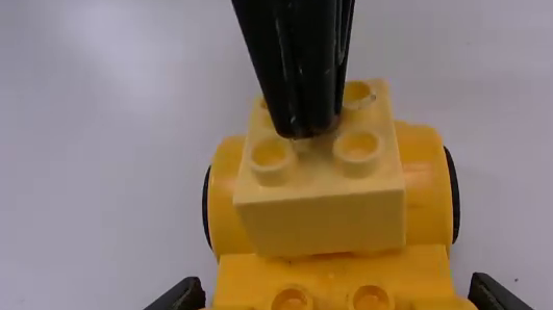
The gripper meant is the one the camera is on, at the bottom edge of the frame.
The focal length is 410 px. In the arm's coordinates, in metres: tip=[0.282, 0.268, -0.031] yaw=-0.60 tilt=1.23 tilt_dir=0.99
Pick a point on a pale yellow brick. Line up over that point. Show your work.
Pale yellow brick: pixel (323, 217)
Spot straight below the gripper: (337, 298)
Gap right in the picture: about -0.002 m
Gap up in the picture: about 0.006 m
Picture right, in the arm's axes = (cos(yaw), sin(yaw)) = (cos(-0.60), sin(-0.60)) = (0.825, -0.565)
Picture up, in the arm's axes = (-sin(yaw), cos(yaw)) = (0.565, 0.825)
Move = gap right * picture right + gap up * picture up = -0.002 * (0.825, -0.565) + 0.006 * (0.565, 0.825) = (0.002, 0.006) m
Goal = tip + move = (0.282, 0.268) + (0.002, 0.006) = (0.284, 0.274) m
Distance to move = sqrt(0.002^2 + 0.006^2) = 0.006 m
Lined up already (within 0.02 m)? 0.006 < 0.02, so yes
